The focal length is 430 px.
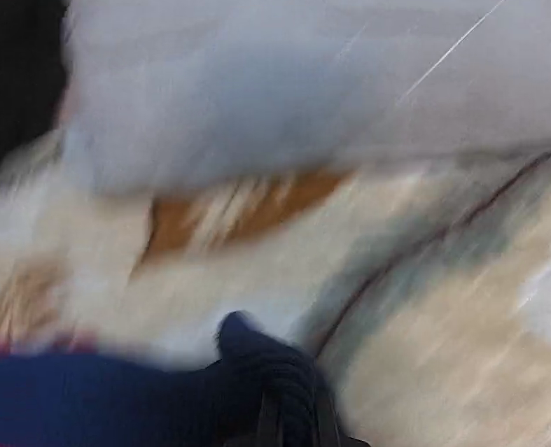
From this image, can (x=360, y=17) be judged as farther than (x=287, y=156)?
No

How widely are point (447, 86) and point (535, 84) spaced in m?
0.058

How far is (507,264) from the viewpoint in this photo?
181mm

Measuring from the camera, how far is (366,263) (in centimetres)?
19.7

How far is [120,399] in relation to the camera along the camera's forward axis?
14.9cm

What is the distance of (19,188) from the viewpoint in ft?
1.017

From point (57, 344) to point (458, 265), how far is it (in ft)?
0.654

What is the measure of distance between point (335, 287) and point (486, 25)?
167 millimetres

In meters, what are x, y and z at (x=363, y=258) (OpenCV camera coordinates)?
(0.042, 0.016, 0.200)

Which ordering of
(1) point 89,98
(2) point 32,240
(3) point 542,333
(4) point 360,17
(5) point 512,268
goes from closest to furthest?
(3) point 542,333 → (5) point 512,268 → (4) point 360,17 → (1) point 89,98 → (2) point 32,240

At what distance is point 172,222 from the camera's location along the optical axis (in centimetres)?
24.5

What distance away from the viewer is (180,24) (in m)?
0.216

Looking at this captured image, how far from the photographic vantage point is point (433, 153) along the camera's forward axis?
9.32 inches

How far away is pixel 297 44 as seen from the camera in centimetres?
21.1

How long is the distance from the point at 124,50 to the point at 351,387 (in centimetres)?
21.0

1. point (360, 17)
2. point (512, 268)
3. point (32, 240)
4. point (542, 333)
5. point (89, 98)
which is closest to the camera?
point (542, 333)

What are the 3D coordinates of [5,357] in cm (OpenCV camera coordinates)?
(-13.7, 6.2, 17.9)

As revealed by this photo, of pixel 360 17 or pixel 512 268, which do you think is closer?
pixel 512 268

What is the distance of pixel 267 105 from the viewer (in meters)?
0.223

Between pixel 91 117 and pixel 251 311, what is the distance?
0.491ft

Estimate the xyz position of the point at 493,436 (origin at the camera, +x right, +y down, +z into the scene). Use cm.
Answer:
(7.9, 7.5, 12.7)

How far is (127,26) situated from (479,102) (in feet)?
0.666

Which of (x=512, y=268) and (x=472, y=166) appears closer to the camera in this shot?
(x=512, y=268)
